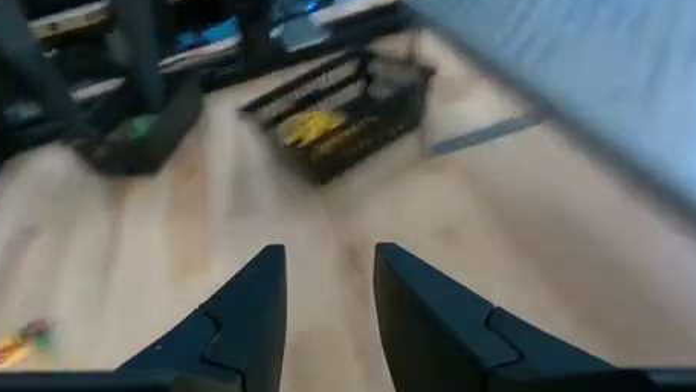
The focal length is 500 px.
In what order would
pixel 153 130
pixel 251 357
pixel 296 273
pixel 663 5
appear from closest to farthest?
pixel 251 357 < pixel 663 5 < pixel 296 273 < pixel 153 130

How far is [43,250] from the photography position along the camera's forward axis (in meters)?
0.429

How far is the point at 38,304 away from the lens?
0.373 metres

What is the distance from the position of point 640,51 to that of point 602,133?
0.069 meters

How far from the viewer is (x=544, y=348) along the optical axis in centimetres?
6.7

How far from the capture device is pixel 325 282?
34.0 centimetres

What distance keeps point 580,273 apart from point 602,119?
0.143 meters

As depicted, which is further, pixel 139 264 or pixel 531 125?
pixel 531 125

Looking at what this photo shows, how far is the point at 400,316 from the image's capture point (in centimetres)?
9.1

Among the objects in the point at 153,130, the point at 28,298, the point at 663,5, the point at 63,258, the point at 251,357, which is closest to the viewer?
the point at 251,357

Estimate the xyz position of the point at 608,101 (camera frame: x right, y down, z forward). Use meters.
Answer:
(0.102, -0.037, 0.206)

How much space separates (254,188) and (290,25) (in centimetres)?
33.7

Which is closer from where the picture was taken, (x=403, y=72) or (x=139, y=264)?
(x=139, y=264)

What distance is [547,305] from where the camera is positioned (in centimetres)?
29.8

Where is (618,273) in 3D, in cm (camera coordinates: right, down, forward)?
(15.6, 4.5, 30.6)

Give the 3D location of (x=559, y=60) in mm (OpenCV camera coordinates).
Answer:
(96, -63, 239)

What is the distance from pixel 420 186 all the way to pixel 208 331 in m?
0.345

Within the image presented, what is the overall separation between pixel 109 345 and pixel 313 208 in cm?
18.2

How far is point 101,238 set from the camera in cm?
42.8

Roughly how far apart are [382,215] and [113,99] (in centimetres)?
39.4

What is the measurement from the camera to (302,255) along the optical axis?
366 millimetres

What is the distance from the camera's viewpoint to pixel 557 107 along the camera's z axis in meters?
0.211

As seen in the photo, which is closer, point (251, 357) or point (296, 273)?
point (251, 357)
